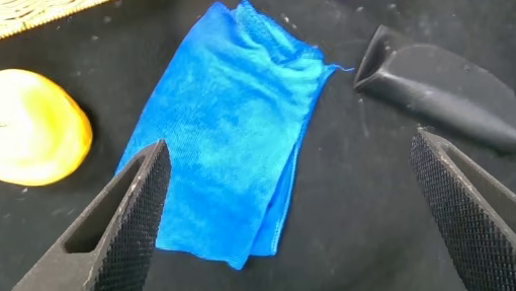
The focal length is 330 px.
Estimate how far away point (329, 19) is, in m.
0.30
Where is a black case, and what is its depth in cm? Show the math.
Location: (447, 87)
Endpoints: (438, 128), (468, 61)
Size in pixels = √((468 - 438)² + (128 - 61)²) = 73 px
Real size ≈ 6.6 cm
Distance from the camera = focal length · real size / size in pixels = 330 · 6.6 / 73 = 29.8 cm
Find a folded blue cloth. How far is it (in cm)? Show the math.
Location: (230, 128)
Endpoints: (182, 251), (263, 14)
Size in pixels = √((263 - 182)² + (251 - 14)²) = 250 px
Real size ≈ 18.9 cm
Distance from the camera = focal length · real size / size in pixels = 330 · 18.9 / 250 = 24.9 cm
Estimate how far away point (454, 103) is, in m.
0.28
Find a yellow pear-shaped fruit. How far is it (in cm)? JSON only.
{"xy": [17, 126], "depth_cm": 16.3}
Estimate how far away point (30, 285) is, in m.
0.07
